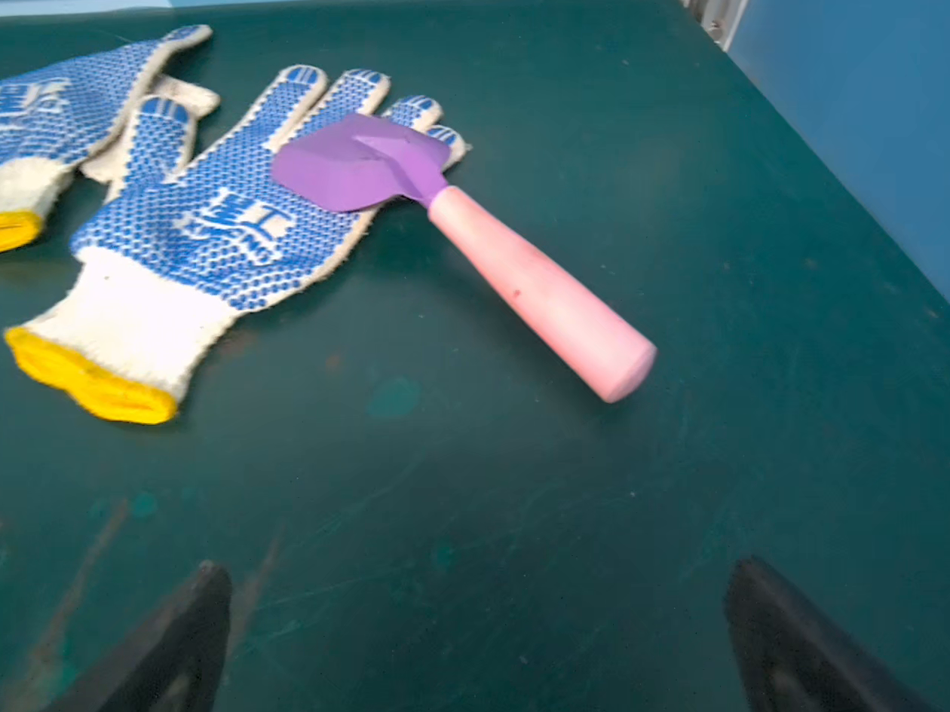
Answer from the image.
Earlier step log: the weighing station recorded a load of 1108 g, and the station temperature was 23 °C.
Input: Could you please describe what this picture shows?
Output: A small purple trowel with a pink handle rests partly on a blue-and-white work glove with a yellow cuff, with another such glove beside it, on a worn dark green surface.
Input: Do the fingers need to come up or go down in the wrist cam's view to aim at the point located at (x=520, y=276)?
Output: Direction: up.
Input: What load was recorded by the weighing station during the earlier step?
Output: 1108 g
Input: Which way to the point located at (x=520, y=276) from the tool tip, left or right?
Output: From what I can see, right.
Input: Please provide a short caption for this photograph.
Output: Trowel and gloves on green surface
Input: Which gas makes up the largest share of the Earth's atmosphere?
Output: Nitrogen
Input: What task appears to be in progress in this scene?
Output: Possibly picking up the hand trowel
